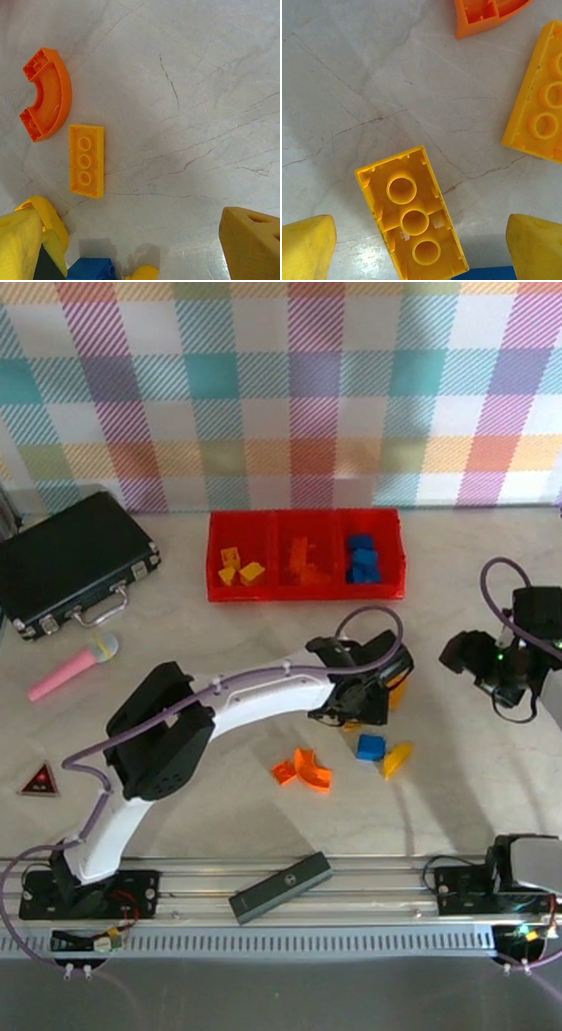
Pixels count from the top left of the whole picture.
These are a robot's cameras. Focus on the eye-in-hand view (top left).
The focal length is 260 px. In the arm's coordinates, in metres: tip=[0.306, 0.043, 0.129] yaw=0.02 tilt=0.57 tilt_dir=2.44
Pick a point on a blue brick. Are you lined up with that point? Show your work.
Blue brick: at (90, 271)
Where the gripper would land: (195, 157)
Error right in the image ≈ -0.090 m
Error up in the image ≈ -0.110 m
Image right, in the arm's axes = (cos(yaw), sin(yaw)) = (cos(0.02), sin(0.02)) = (1.000, 0.020)
Image up, in the arm's axes = (-sin(yaw), cos(yaw)) = (-0.020, 1.000)
Move = error right * image right + error up * image up = -0.090 * (1.000, 0.020) + (-0.110) * (-0.020, 1.000) = (-0.088, -0.112) m
Target = tip + move = (0.306, 0.043) + (-0.088, -0.112) = (0.218, -0.069) m
Distance to move = sqrt((-0.088)^2 + (-0.112)^2) = 0.142 m
Lined up (within 0.02 m)? 0.142 >= 0.02, so no
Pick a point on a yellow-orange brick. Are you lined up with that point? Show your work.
Yellow-orange brick: at (86, 160)
Where the gripper would land: (195, 157)
Error right in the image ≈ -0.096 m
Error up in the image ≈ -0.010 m
Image right, in the arm's axes = (cos(yaw), sin(yaw)) = (cos(0.02), sin(0.02)) = (1.000, 0.020)
Image up, in the arm's axes = (-sin(yaw), cos(yaw)) = (-0.020, 1.000)
Move = error right * image right + error up * image up = -0.096 * (1.000, 0.020) + (-0.010) * (-0.020, 1.000) = (-0.096, -0.012) m
Target = tip + move = (0.306, 0.043) + (-0.096, -0.012) = (0.210, 0.031) m
Distance to move = sqrt((-0.096)^2 + (-0.012)^2) = 0.097 m
Lined up (within 0.02 m)? 0.097 >= 0.02, so no
